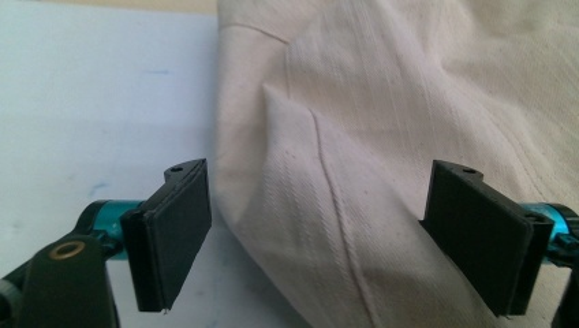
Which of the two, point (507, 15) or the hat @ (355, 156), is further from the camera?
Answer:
point (507, 15)
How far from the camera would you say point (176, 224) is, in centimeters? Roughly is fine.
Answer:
about 8cm
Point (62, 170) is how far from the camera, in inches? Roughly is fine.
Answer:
about 5in
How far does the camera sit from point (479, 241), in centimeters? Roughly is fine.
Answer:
about 7cm
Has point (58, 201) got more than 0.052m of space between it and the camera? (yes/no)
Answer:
yes
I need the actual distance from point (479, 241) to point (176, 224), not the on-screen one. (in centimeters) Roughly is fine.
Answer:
about 8cm
